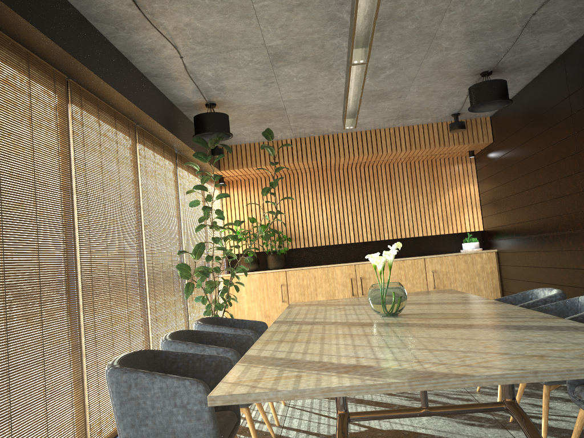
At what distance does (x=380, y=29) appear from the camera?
15.7ft

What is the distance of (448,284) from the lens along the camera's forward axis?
29.0 ft

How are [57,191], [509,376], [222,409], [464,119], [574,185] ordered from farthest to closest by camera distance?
[464,119] > [574,185] > [57,191] > [222,409] > [509,376]

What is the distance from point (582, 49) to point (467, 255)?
4.22 metres

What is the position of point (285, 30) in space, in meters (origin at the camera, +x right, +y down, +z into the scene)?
(-0.06, -1.72, 4.61)

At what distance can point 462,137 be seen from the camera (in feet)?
27.8

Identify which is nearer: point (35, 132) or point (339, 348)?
point (339, 348)

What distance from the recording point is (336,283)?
898 centimetres

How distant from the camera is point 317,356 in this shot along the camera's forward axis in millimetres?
2466

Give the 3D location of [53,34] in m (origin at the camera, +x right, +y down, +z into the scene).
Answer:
(-1.66, -1.29, 3.53)

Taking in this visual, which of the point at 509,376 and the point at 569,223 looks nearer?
the point at 509,376

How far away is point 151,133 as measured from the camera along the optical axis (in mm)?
6013

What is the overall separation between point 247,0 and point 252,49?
3.05 feet

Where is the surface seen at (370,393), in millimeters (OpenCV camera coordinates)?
(289, 640, 1851)

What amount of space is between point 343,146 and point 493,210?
283 centimetres

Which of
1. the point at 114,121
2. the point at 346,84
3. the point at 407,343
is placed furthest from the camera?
the point at 114,121

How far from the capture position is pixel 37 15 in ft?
11.0

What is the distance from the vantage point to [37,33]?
3380mm

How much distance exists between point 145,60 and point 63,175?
64.3 inches

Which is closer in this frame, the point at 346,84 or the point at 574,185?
the point at 346,84

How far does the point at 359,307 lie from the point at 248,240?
541 centimetres

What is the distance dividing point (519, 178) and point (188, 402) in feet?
21.1

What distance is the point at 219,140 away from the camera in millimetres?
6371
